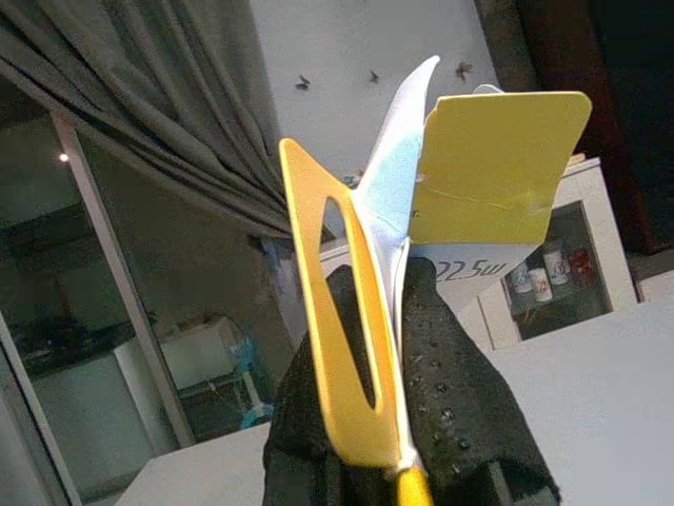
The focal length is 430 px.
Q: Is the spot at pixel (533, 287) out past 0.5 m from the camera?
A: Yes.
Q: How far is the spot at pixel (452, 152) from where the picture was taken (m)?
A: Around 0.105 m.
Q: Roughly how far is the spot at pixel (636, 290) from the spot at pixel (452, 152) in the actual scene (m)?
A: Around 1.101 m.
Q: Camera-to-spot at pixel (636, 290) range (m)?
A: Around 0.979 m.
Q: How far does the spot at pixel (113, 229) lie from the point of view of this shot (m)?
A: Around 1.337 m.
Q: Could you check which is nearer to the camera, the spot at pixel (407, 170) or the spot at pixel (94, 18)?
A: The spot at pixel (407, 170).
